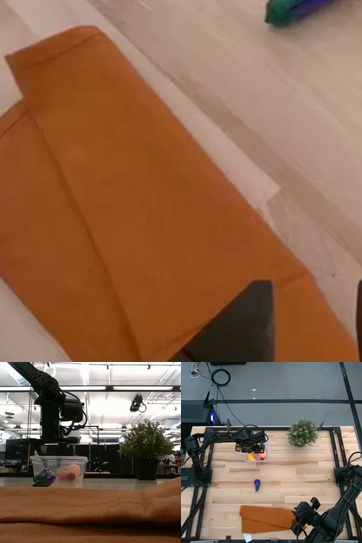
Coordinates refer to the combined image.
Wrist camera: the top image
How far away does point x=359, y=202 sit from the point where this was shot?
31.6 cm
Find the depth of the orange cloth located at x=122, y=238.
34.3 cm
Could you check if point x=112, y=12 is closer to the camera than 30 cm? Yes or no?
no
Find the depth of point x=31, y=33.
44.6 cm
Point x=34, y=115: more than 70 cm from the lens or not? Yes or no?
no
